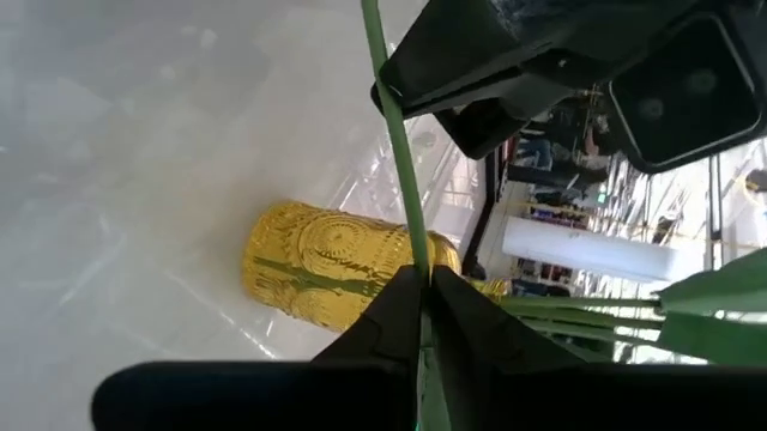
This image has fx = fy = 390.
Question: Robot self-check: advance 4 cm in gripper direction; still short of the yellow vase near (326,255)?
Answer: Yes

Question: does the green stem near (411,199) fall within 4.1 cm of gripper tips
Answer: Yes

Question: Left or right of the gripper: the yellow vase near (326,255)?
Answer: Left

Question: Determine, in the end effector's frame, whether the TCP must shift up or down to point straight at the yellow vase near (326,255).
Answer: Down

